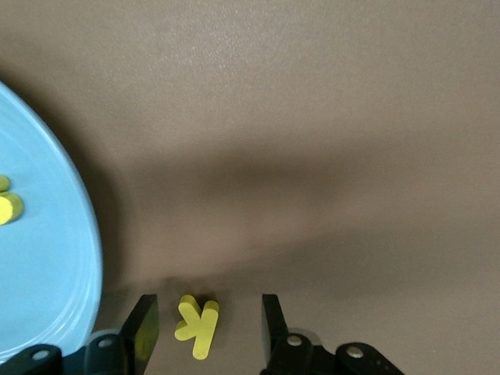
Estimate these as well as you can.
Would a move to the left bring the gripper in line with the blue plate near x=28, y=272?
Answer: Yes.
